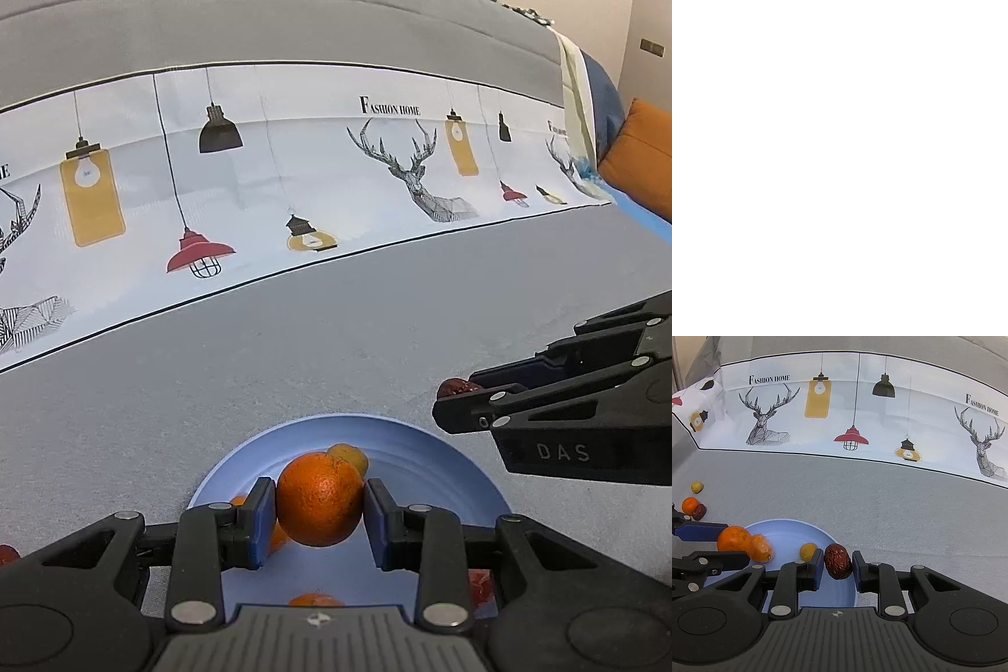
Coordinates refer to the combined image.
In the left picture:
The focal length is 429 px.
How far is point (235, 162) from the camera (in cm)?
46.9
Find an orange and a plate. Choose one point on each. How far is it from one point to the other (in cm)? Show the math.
Orange: pixel (320, 499), depth ≈ 14.1 cm
Plate: pixel (427, 461), depth ≈ 27.6 cm
Gap in the image plane ≈ 7.1 cm
Depth gap = 27.6 - 14.1 = 13.5 cm
Straight-line distance = √(gap in the image plane² + depth gap²) = √(7.1² + 13.5²) = 15.3 cm
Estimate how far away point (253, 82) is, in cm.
44.7
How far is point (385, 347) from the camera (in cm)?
37.9
